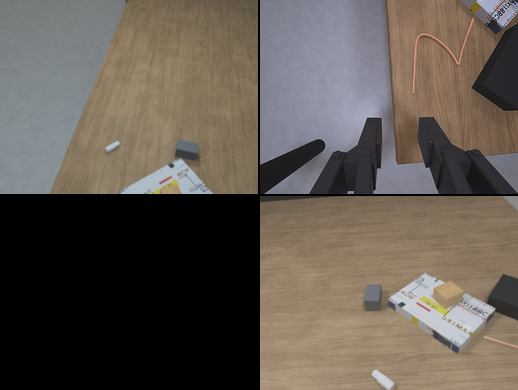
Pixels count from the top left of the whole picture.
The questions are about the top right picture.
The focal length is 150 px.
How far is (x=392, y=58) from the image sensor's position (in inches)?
12.76

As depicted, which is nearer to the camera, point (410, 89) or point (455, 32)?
point (410, 89)

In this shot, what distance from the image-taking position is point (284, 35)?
104.7 centimetres

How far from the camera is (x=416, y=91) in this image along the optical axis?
321mm

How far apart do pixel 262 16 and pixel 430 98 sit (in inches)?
52.85

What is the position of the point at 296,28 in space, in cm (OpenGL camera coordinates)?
(-65.4, 48.8, -106.0)

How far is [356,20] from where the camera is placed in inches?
43.54

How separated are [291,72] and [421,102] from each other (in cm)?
103.7

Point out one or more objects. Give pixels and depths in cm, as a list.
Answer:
- box (501,73): 30.3 cm

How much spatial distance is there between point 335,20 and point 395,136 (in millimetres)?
1082

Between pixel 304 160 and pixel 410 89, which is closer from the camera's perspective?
pixel 410 89

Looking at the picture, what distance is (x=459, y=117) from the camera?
12.75 inches

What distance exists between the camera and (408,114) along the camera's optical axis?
0.314 meters

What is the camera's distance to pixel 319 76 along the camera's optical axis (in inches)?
40.87

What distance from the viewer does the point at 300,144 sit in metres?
0.981

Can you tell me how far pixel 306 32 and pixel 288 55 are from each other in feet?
0.665

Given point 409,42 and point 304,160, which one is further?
point 304,160

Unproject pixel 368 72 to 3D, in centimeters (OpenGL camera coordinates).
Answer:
(-14.6, 17.5, -107.3)
